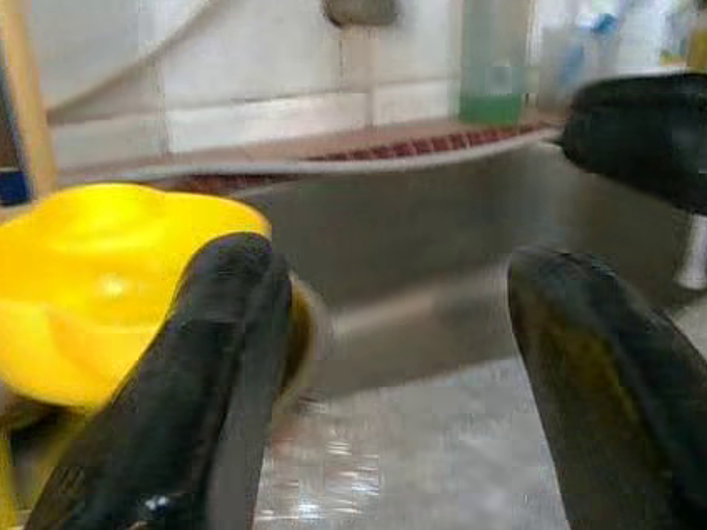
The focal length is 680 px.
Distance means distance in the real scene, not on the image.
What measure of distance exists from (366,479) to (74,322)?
0.298 feet

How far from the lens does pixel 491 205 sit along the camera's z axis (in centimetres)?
60.5

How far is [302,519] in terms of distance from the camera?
0.14 metres

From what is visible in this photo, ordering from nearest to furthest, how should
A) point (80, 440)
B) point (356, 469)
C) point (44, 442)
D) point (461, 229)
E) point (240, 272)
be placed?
1. point (80, 440)
2. point (240, 272)
3. point (356, 469)
4. point (44, 442)
5. point (461, 229)

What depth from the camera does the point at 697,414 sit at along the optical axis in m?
0.06

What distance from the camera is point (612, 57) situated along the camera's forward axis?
25.32 inches

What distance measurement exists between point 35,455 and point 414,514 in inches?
5.00

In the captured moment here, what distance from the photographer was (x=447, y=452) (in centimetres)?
15.9

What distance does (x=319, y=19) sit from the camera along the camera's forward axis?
1.867 ft

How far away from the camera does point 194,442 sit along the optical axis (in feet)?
0.20

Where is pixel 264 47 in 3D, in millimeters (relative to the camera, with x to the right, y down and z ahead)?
(-73, -180, 554)

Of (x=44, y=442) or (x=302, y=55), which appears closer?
(x=44, y=442)

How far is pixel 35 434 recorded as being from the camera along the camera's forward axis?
0.707 feet

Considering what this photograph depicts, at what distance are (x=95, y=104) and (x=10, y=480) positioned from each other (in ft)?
1.22

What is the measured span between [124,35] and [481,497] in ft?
1.50

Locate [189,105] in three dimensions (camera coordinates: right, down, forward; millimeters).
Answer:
(-132, -128, 540)

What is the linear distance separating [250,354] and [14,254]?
0.21 metres

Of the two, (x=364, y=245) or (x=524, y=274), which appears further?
(x=364, y=245)

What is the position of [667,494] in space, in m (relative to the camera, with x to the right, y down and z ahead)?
(0.028, 0.020, 0.060)

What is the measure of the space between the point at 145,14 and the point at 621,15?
1.410 ft

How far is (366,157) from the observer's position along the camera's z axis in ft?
1.80

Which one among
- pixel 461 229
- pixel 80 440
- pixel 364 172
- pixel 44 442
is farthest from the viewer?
pixel 461 229

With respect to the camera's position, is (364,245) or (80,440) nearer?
(80,440)
